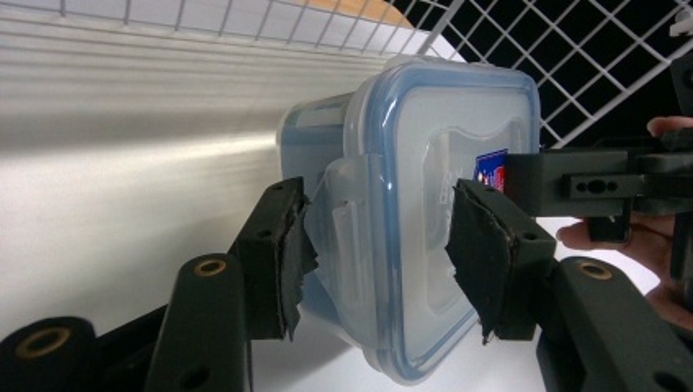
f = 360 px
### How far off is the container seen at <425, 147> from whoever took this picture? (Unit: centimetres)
Around 9.6 centimetres.

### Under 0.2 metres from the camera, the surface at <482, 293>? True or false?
true

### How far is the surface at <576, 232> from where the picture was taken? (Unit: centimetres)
The surface at <576, 232> sits about 17.9 centimetres away.

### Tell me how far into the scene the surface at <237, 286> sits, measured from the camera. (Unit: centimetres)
The depth is 6.2 centimetres.

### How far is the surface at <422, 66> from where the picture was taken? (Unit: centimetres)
Looks like 9.3 centimetres.

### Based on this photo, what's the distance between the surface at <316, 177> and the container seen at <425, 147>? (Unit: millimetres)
They're about 35 millimetres apart.

